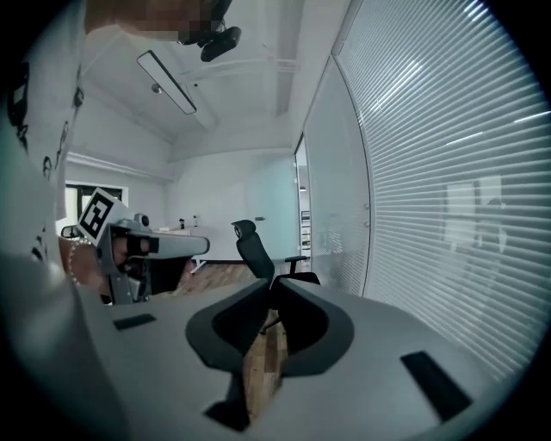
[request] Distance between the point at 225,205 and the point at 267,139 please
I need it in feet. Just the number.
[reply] 5.7
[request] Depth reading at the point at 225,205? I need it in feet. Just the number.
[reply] 8.8
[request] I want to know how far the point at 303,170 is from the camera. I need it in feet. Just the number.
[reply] 8.7
